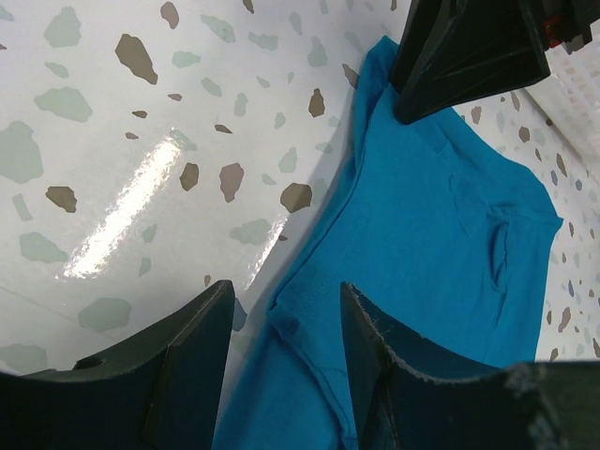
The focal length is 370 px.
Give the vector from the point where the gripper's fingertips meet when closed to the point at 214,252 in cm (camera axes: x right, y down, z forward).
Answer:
(-3.5, -1.3, 2.5)

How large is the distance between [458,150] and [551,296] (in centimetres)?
16.3

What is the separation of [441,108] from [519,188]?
145 mm

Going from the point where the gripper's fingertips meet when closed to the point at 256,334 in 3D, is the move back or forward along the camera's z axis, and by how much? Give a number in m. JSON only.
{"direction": "forward", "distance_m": 0.029}

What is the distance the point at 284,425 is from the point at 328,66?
0.206m

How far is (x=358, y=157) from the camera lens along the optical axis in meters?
0.210

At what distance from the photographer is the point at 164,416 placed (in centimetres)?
7.3

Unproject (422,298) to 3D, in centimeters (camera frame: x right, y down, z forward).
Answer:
(7.2, 4.3, 22.5)

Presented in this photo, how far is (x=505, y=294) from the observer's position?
0.270 metres

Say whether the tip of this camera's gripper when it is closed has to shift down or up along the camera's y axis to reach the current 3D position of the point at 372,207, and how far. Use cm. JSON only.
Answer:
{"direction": "up", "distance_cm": 3.6}

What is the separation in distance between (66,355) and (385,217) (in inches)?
6.63

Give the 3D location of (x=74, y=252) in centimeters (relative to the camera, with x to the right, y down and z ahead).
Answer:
(-9.2, 1.0, 14.4)

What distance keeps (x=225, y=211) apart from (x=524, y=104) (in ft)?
1.081

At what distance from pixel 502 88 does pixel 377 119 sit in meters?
0.069

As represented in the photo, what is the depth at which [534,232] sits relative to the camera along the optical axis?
309mm

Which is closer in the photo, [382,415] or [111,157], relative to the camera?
[382,415]

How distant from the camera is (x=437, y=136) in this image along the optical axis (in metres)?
0.262

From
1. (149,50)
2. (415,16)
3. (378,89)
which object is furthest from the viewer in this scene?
(378,89)

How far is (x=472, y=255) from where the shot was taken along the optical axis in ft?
0.858

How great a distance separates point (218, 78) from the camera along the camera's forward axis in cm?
19.0

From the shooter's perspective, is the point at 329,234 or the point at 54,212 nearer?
the point at 54,212

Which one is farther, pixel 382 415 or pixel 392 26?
pixel 392 26

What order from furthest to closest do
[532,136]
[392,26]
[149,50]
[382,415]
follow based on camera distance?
1. [532,136]
2. [392,26]
3. [149,50]
4. [382,415]

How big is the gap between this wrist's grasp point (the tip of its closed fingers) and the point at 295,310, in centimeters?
2.7

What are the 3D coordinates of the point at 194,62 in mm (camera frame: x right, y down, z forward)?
(-57, -84, 184)

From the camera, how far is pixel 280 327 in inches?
6.58

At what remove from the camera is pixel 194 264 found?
0.549 ft
